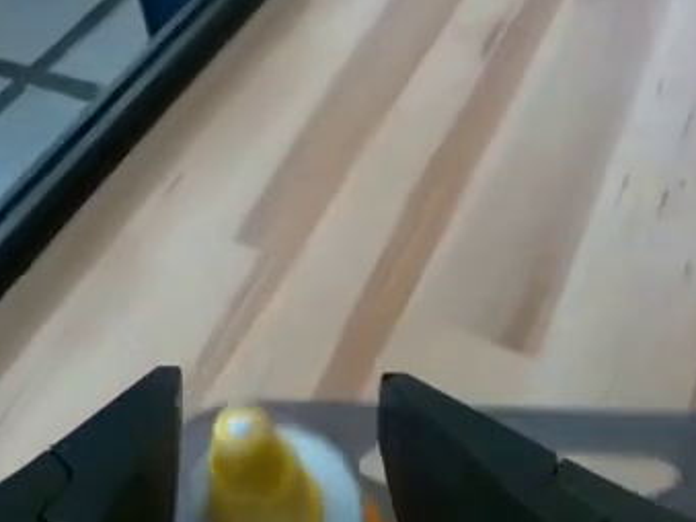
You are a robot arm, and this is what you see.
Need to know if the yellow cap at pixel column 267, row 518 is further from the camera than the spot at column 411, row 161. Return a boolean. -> False
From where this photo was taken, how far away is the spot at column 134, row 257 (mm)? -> Roughly 251 millimeters.
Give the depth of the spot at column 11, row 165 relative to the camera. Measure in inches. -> Somewhere near 61.1 inches.
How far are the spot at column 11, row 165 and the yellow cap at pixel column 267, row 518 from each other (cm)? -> 171.3 centimeters
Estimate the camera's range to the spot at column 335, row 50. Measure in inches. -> That's 12.9 inches.
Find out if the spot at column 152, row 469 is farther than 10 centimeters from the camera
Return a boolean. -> False
